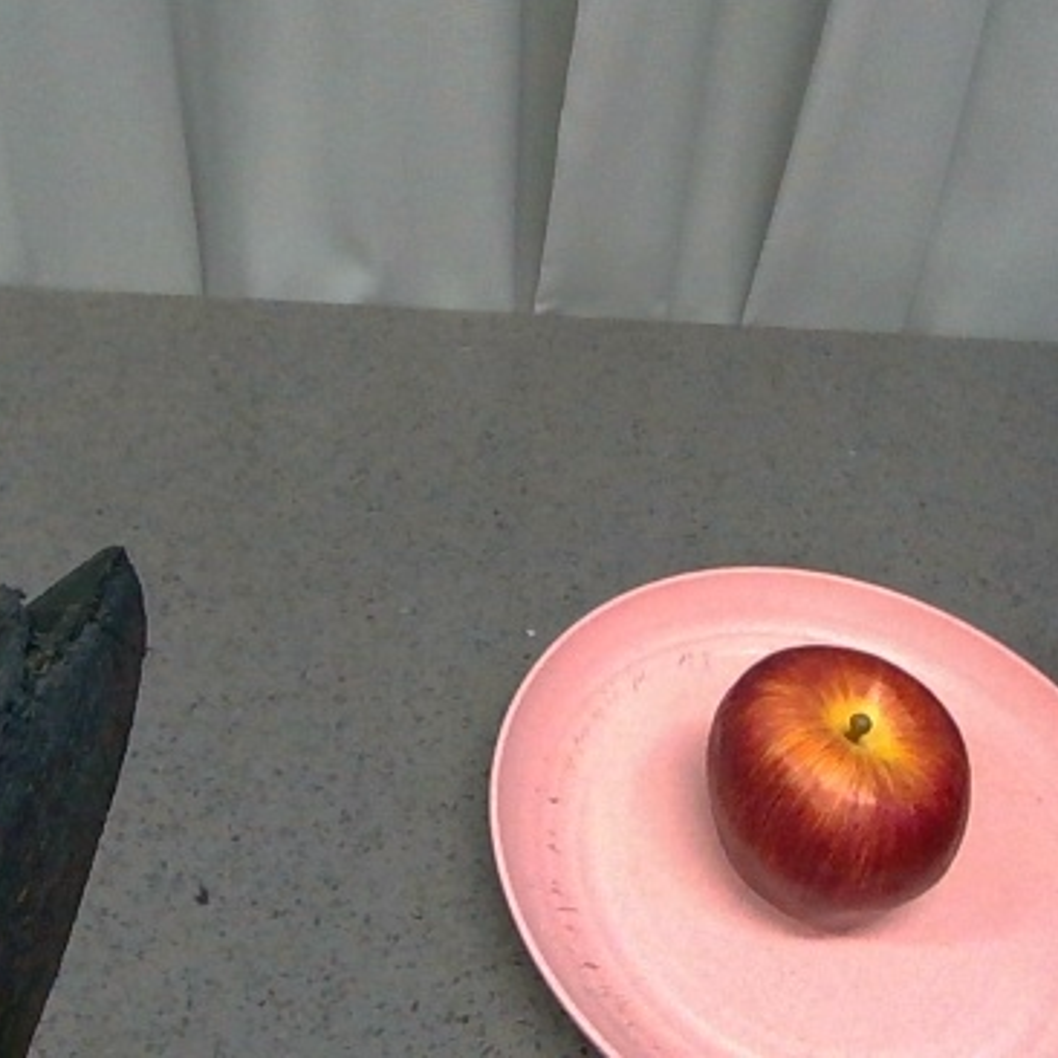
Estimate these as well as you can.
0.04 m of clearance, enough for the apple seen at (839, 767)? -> no
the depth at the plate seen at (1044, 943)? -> roughly 0.368 m
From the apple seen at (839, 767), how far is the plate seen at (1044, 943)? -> roughly 0.105 m
